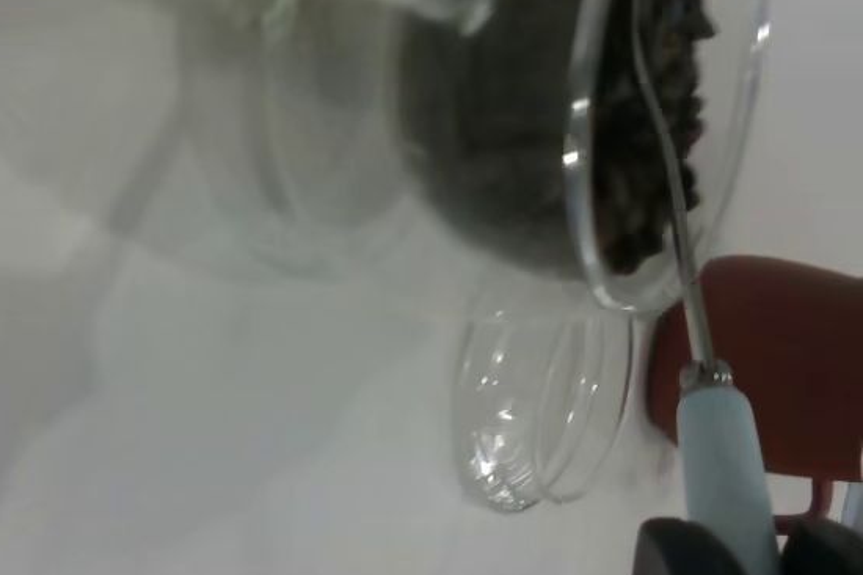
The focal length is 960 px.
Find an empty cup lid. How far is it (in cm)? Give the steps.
Pixel: (542, 409)
Endpoints: (521, 510), (553, 315)
Size in pixels = √((553 - 521)² + (510 - 315)²) = 198 px
True size ≈ 7.3 cm
Distance from the camera = focal length × true size / size in pixels = 960 × 7.3 / 198 = 35.4 cm
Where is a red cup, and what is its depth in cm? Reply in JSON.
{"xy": [779, 344], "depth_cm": 38.0}
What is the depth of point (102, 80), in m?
0.17
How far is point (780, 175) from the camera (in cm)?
52.7
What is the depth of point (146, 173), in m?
0.19
